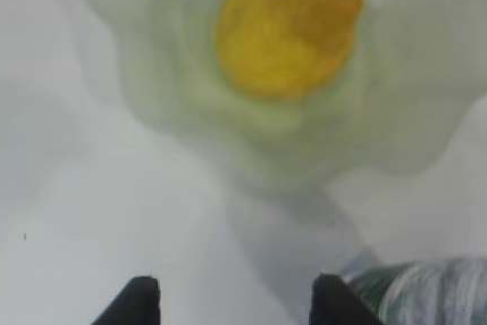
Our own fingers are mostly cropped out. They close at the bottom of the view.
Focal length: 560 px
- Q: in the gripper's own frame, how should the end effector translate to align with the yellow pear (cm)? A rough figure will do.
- Right by 3 cm / up by 4 cm
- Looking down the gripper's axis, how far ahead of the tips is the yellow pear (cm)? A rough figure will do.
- 17 cm
